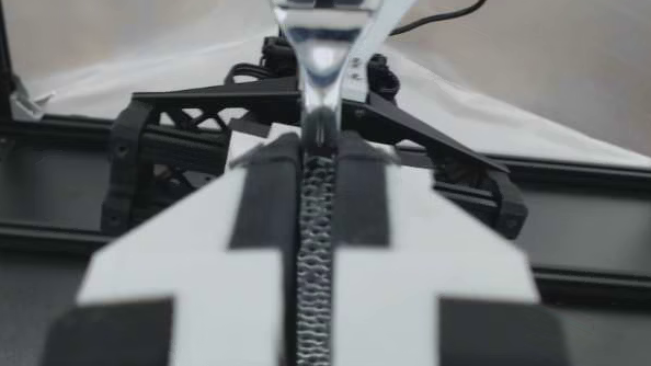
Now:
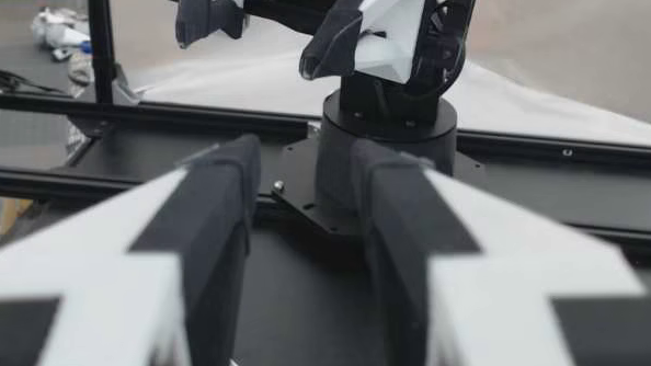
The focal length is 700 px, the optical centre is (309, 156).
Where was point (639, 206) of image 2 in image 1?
[565, 234]
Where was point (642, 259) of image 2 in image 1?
[565, 299]
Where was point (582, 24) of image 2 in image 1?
[515, 26]
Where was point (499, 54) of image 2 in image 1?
[430, 49]
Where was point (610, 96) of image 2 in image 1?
[540, 100]
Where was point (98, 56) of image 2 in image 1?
out of view
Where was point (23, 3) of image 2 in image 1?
out of view
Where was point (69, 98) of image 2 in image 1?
out of view
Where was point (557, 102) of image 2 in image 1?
[487, 104]
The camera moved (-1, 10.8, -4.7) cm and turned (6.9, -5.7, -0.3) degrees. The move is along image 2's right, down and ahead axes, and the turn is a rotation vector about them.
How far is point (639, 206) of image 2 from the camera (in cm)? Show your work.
Same point in image 1: (565, 234)
Lens distortion: small
Without the rotation = (565, 234) rotated by (-6.9, 5.7, 0.3) degrees = (653, 328)
Disparity in y = 328 - 206 = 122 px
Pixels from centre = 328 - 156 = 172 px
Depth = (focal length × move down - pixels from centre × move ahead) / disparity = (700 × 10.8 - 172 × (-4.7)) / 122 = (7560 - (-808.4)) / 122 = 8368.4 / 122 = 68.6 cm
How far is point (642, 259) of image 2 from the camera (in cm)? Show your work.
Same point in image 1: (565, 299)
Lens distortion: small
Without the rotation = (565, 299) rotated by (-6.9, 5.7, 0.3) degrees = (657, 400)
Disparity in y = 400 - 259 = 141 px
Pixels from centre = 400 - 156 = 244 px
Depth = (focal length × move down - pixels from centre × move ahead) / disparity = (700 × 10.8 - 244 × (-4.7)) / 141 = (7560 - (-1146.8)) / 141 = 8706.8 / 141 = 61.8 cm
